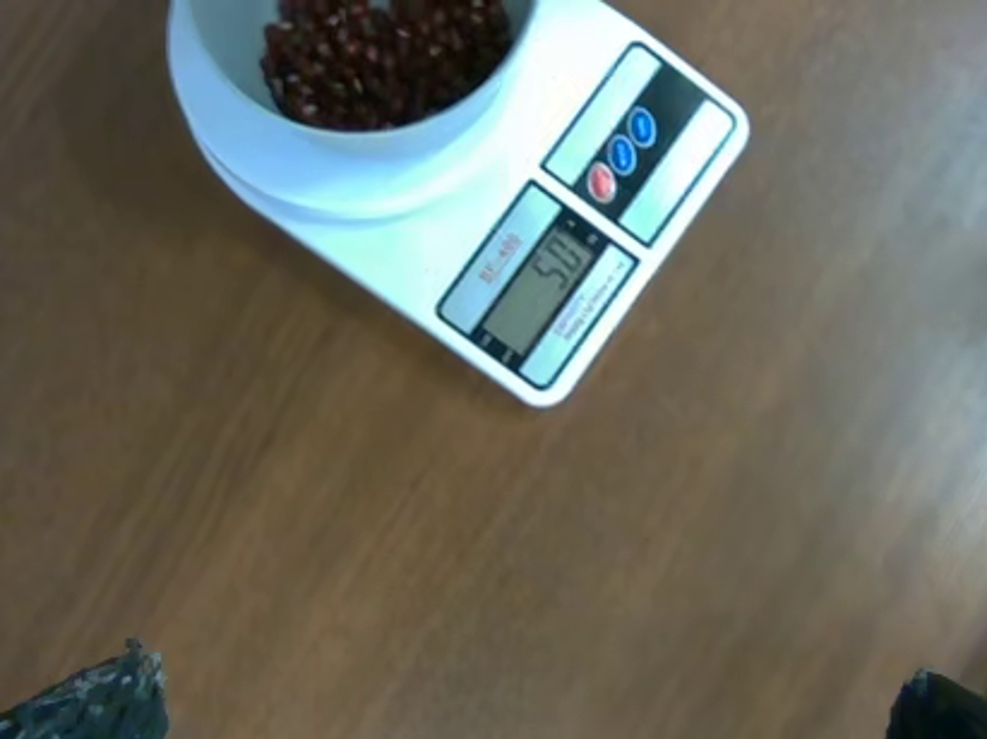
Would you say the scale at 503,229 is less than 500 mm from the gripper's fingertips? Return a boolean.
true
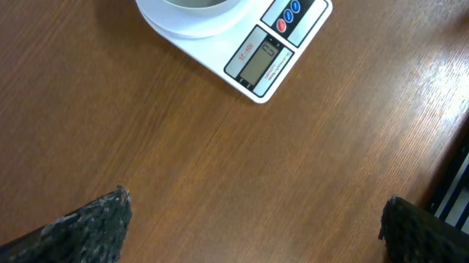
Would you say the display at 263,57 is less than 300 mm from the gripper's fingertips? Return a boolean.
true
